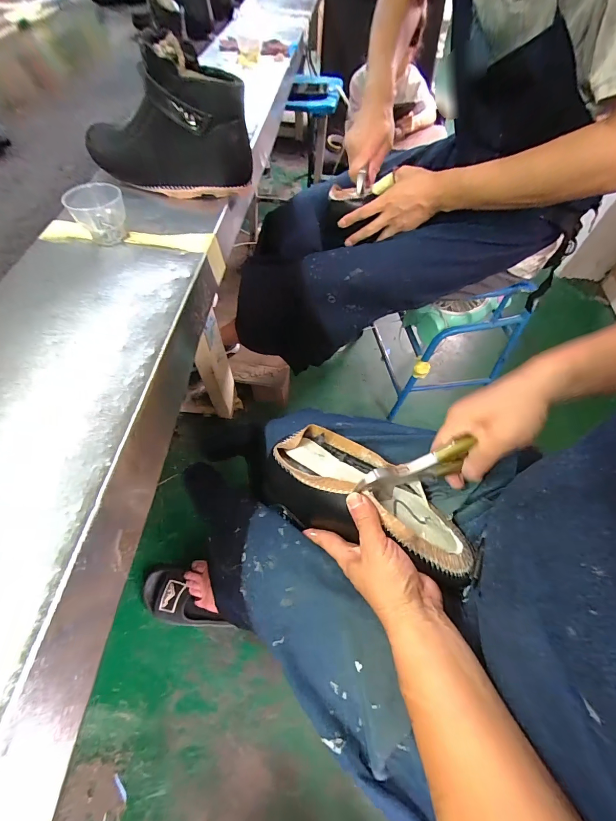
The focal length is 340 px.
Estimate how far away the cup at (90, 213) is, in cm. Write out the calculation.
Endpoints: (61, 203), (124, 203)
Actual size ≈ 8.0 cm
Size in pixels = 124 − 61 = 63 px
Depth = focal length × actual size ÷ size in pixels = 340 × 8.0 ÷ 63 = 43.2 cm
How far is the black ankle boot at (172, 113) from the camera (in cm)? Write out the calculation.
Endpoints: (95, 123), (238, 188)
Actual size ≈ 22.1 cm
Size in pixels = √((238 − 95)² + (188 − 123)²) = 157 px
Depth = focal length × actual size ÷ size in pixels = 340 × 22.1 ÷ 157 = 47.9 cm
